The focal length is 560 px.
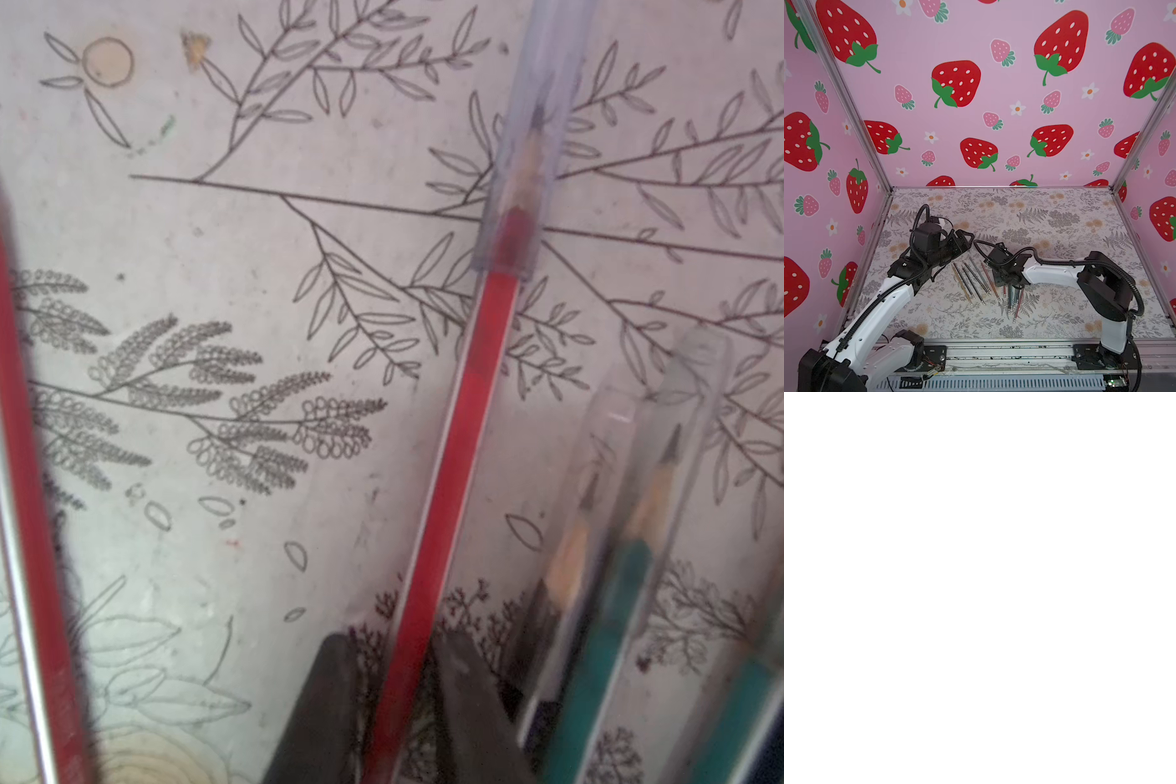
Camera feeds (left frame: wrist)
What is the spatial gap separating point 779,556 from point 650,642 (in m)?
0.03

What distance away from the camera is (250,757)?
10.3 cm

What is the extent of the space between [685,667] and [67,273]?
12.6 centimetres

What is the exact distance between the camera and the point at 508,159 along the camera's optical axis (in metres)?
0.10

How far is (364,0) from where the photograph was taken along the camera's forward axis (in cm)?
9.3

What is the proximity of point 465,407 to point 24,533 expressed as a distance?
0.256ft

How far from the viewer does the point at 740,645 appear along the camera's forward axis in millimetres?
102

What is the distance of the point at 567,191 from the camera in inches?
3.77

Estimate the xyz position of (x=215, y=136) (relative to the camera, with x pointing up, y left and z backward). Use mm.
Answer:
(41, 30, -95)

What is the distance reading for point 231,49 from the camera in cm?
9.4

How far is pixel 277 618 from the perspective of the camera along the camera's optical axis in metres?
0.10

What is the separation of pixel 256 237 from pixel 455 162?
36mm

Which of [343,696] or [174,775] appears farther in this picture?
[174,775]

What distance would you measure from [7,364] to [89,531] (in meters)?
0.03

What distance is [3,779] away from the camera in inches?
4.06

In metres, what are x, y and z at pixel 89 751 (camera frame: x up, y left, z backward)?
(-0.058, 0.053, -0.103)

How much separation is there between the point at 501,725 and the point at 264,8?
10.9cm

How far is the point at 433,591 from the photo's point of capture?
0.327 ft

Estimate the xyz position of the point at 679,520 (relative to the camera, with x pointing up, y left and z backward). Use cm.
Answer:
(-2.1, -5.0, -10.0)
